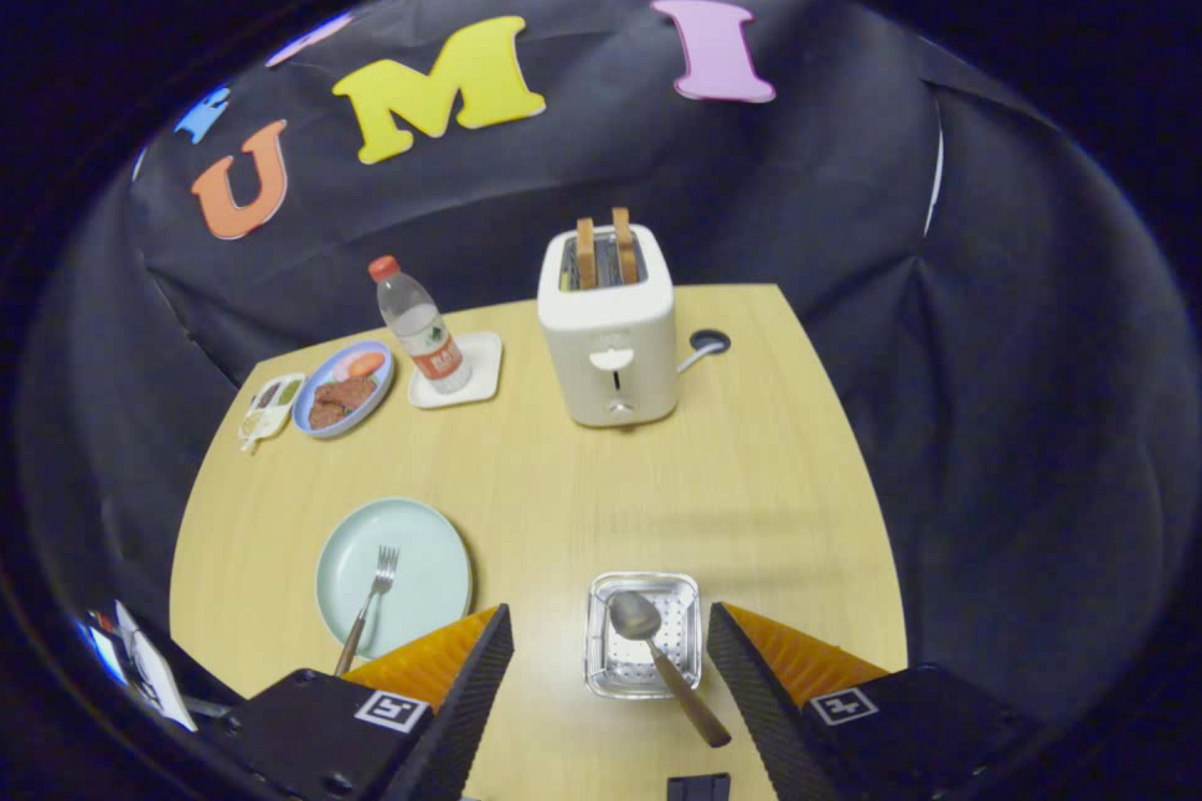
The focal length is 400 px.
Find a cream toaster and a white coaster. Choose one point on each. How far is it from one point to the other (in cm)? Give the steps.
Cream toaster: pixel (608, 324), depth ~ 31.7 cm
White coaster: pixel (481, 342), depth ~ 56.6 cm
Difference in the image plane ~ 20.3 cm
Depth difference = 56.6 - 31.7 = 24.9 cm
Straight-line distance = sqrt(difference in the image plane**2 + depth difference**2) = sqrt(20.3**2 + 24.9**2) = 32.1 cm
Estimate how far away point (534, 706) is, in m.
0.276
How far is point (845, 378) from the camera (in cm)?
80.6
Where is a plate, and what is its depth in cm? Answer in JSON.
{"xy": [421, 605], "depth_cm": 33.9}
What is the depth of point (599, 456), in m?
0.434
